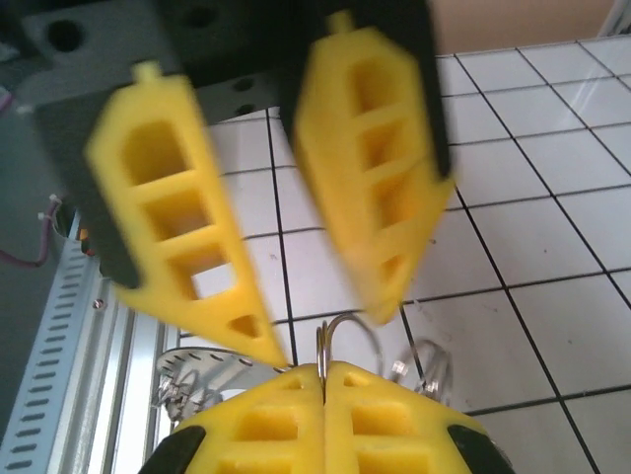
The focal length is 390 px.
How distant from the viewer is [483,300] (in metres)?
0.35

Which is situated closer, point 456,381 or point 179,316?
point 179,316

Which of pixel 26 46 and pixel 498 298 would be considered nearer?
pixel 26 46

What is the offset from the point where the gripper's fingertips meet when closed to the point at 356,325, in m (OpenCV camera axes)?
(0.034, 0.040, 0.250)

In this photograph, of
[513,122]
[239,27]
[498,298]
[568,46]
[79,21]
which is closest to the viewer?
[79,21]

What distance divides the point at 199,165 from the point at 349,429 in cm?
5.3

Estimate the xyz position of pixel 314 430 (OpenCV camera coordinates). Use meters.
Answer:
(0.000, 0.031, 0.063)

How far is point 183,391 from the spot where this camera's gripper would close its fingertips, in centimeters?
25.4

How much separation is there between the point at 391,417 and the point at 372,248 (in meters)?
0.03

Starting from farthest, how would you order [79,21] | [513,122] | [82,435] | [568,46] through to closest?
[568,46] → [513,122] → [82,435] → [79,21]

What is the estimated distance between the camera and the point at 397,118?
0.08 meters

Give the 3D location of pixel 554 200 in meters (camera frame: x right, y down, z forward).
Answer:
(0.260, -0.044, 0.420)

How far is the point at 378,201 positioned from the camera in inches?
3.54

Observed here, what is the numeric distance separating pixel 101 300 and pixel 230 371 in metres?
0.15

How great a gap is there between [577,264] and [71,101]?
16.75 inches

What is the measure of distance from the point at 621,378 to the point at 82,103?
1.295ft

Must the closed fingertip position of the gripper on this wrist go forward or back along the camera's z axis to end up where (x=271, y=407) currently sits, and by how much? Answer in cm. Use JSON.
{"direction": "back", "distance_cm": 2.3}

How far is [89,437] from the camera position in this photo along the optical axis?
0.970ft

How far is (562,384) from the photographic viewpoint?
305 mm

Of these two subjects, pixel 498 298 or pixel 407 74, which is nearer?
pixel 407 74

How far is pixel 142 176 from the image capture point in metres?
0.08

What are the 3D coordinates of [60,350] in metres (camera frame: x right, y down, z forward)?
(-0.224, 0.096, 0.339)

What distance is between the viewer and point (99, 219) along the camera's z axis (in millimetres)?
70

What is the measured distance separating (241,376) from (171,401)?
59 millimetres

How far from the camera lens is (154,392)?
314 millimetres

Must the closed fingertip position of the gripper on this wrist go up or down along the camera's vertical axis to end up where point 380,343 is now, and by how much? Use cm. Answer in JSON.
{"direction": "down", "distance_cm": 5.2}

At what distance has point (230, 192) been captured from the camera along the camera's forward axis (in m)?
0.45
